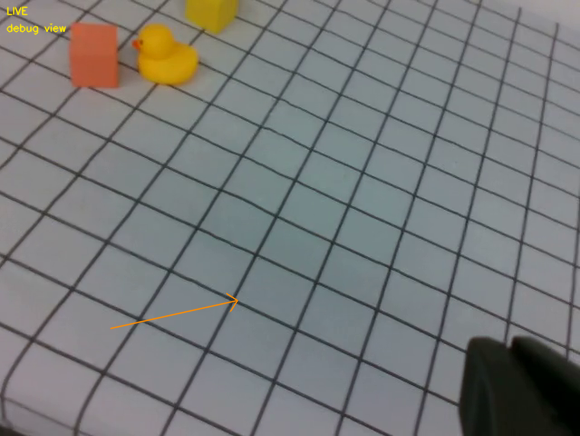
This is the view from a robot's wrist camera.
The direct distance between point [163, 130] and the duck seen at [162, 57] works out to 6.3 centimetres.
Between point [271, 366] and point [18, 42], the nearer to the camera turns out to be point [271, 366].
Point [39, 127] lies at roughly 42.4 centimetres from the camera.
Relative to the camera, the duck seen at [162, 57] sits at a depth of 46.0 centimetres.
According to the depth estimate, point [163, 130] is 44.8 centimetres from the camera.
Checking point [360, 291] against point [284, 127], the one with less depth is point [360, 291].
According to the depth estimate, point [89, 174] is 41.1 centimetres from the camera.
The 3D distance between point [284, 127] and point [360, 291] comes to 16.3 centimetres.
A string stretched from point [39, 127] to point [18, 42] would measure 9.5 centimetres.
